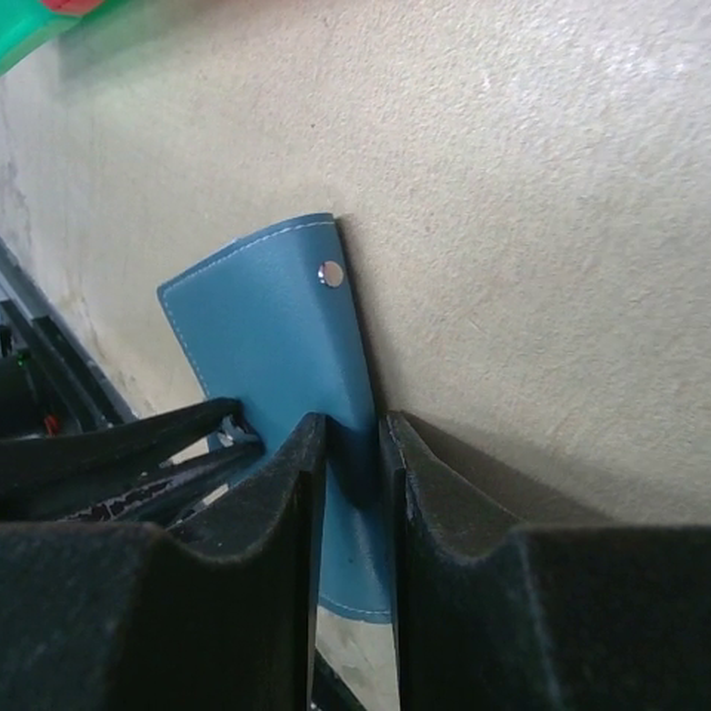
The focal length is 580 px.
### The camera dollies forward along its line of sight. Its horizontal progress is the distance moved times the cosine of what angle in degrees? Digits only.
38

